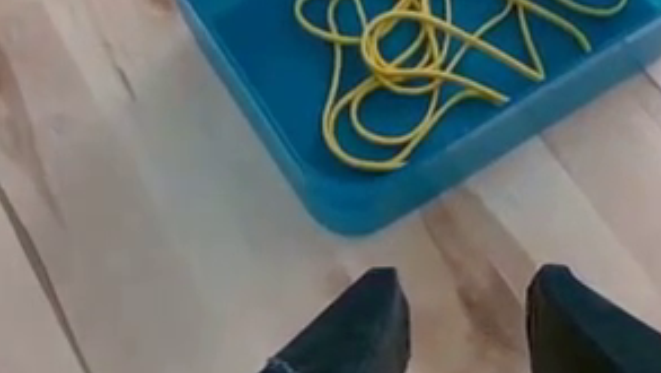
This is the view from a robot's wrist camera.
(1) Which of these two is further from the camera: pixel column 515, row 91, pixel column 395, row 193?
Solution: The more distant is pixel column 515, row 91.
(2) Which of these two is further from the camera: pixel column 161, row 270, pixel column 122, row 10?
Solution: The more distant is pixel column 122, row 10.
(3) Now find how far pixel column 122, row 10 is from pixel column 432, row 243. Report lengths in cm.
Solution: It's about 15.0 cm.
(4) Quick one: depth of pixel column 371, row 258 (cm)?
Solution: Estimated at 25.3 cm.
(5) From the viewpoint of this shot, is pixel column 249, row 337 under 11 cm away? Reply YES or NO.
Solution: NO.
